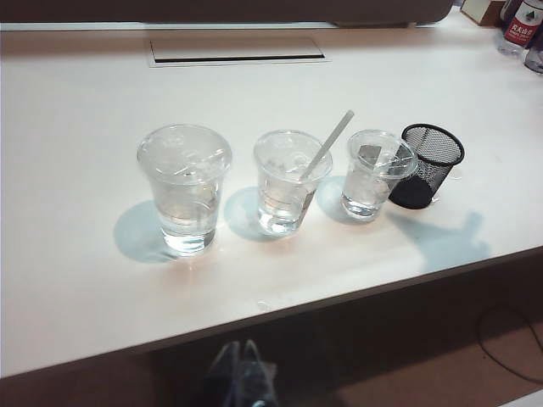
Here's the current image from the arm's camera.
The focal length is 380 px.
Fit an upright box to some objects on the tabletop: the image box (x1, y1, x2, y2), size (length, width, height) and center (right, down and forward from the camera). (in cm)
1. clear plastic cup: [137, 125, 232, 256], [9.1, 7.8, 15.0], [-9.8, -0.4, 45.6] cm
2. clear plastic cup: [254, 130, 332, 236], [8.6, 7.9, 12.7], [1.8, -1.7, 50.3] cm

